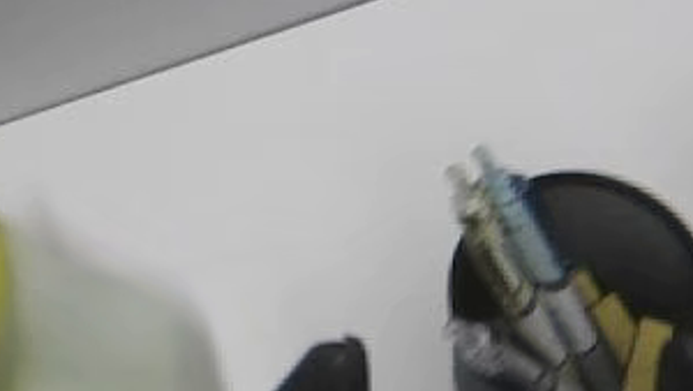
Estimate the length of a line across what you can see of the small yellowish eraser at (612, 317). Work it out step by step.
Real size ≈ 2.1 cm
Edges: (601, 298), (632, 352)
Size in pixels = sqrt((632 - 601)^2 + (352 - 298)^2) = 62 px
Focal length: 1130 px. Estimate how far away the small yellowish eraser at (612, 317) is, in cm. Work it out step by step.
Depth = focal length * real size / size in pixels = 1130 * 2.1 / 62 = 38.3 cm
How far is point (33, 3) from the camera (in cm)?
41.6
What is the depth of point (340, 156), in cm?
46.6
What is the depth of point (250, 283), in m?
0.442
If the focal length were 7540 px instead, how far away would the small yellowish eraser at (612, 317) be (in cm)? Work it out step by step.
Depth = focal length * real size / size in pixels = 7540 * 2.1 / 62 = 255.4 cm
